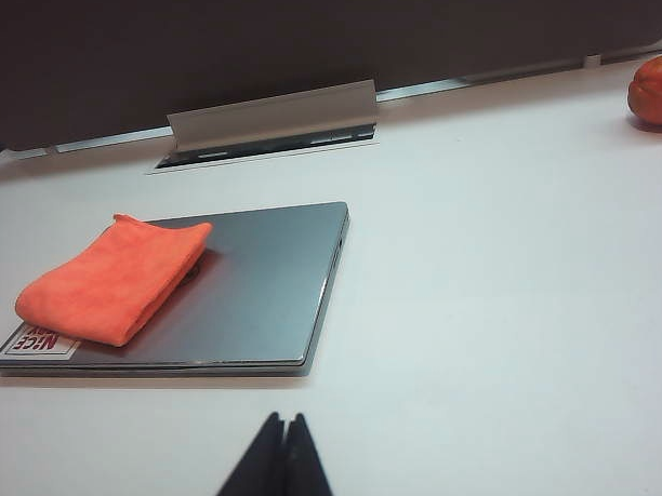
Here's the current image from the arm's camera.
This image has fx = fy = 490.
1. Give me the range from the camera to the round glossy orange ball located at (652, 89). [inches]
20.8 inches
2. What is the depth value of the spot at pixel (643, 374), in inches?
12.9 inches
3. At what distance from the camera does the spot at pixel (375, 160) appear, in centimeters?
66.4 centimeters
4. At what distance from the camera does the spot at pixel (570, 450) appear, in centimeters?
30.1 centimeters
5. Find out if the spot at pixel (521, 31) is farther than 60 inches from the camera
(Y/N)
N
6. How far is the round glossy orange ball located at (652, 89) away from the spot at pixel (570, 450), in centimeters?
42.4 centimeters
